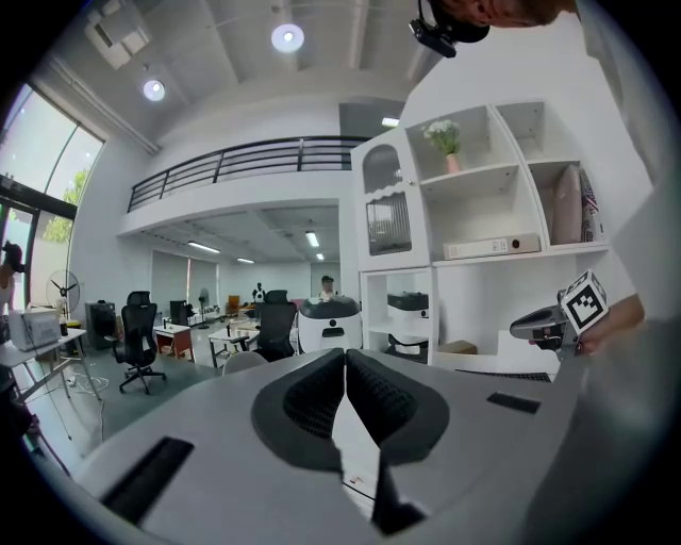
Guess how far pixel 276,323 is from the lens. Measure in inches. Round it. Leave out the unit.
66

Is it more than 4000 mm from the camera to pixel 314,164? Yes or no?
no

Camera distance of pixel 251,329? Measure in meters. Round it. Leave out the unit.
2.18

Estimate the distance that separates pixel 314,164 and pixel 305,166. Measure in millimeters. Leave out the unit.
137

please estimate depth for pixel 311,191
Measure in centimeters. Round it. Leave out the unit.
203

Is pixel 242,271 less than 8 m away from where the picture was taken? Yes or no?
yes

